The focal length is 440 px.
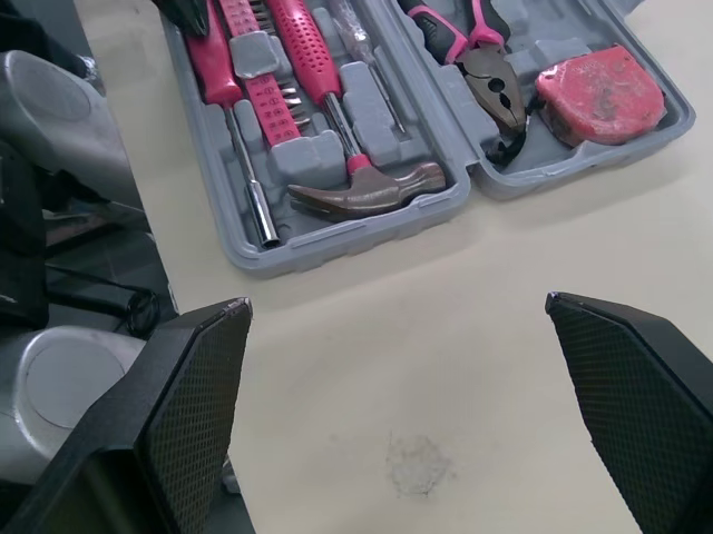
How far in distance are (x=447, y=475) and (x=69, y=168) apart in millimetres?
367

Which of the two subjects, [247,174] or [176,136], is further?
[176,136]

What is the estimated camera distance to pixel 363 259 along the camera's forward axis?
215mm

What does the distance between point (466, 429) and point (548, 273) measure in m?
0.09

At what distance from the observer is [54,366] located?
0.832ft

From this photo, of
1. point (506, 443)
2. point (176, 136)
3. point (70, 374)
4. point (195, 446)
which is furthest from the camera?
point (70, 374)

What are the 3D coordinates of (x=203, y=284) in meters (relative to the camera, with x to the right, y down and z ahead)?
(-0.072, 0.006, 0.204)

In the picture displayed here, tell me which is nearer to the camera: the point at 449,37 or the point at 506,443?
the point at 506,443

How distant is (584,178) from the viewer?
0.24 meters

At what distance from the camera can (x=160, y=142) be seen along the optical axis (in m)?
0.23

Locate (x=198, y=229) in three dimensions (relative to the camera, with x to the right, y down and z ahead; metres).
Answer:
(-0.078, -0.021, 0.215)

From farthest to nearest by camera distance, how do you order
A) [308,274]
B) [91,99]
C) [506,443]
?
1. [91,99]
2. [308,274]
3. [506,443]

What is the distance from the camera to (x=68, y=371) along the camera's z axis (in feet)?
0.85

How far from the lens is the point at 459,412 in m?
0.19

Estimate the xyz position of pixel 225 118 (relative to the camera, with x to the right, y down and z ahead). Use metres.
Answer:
(-0.069, -0.080, 0.227)

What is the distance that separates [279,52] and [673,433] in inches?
9.64

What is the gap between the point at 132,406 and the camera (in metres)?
0.06

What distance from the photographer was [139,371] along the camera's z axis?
67 millimetres

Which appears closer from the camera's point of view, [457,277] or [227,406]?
[227,406]

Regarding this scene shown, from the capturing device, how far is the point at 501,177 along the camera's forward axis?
212mm

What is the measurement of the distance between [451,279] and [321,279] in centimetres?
6.2

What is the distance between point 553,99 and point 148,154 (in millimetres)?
216

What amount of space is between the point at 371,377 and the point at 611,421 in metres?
0.12
